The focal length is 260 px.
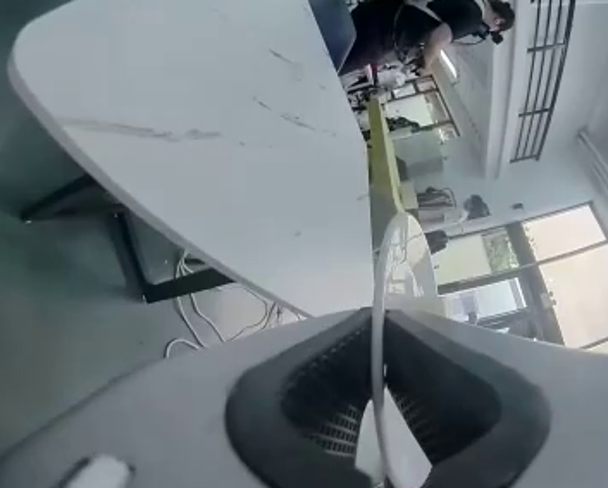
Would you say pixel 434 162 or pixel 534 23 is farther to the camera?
pixel 434 162

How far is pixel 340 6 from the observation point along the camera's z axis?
0.698m

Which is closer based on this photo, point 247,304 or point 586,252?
point 247,304

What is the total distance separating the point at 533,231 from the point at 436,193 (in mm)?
2054

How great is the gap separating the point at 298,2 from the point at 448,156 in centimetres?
528.4

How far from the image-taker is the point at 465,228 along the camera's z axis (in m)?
4.227

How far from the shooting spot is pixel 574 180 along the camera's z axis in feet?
10.689

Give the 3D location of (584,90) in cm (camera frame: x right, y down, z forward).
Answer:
(454.8, -237.9, 219.9)

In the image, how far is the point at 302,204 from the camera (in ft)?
1.226

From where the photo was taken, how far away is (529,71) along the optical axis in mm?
2235

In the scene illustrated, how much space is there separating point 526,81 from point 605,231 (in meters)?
3.359

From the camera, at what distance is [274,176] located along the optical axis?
0.317m

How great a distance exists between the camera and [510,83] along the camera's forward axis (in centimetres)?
232.8

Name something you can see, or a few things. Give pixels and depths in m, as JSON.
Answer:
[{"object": "table", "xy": [178, 95], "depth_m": 0.191}]

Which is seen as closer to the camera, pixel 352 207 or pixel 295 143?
pixel 295 143

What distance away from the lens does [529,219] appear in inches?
145.64

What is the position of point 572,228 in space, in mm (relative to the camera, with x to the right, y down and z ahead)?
(4871, -11, 3254)

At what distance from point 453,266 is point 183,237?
5.013 m
